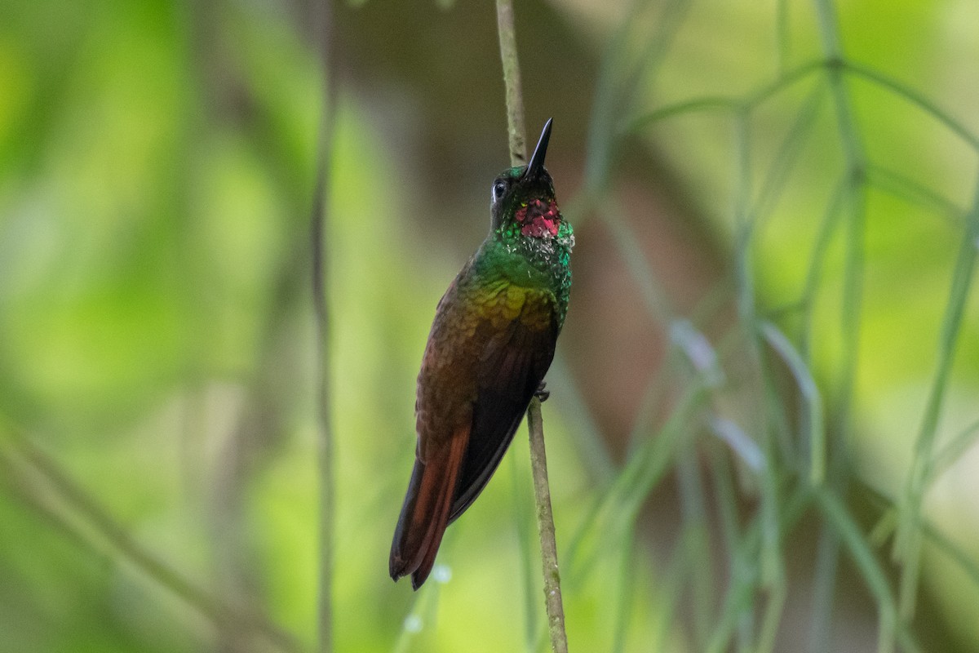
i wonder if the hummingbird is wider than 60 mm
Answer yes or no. No.
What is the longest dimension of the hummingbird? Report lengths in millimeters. Roughly 103 mm.
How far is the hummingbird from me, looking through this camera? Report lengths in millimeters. Roughly 343 mm.
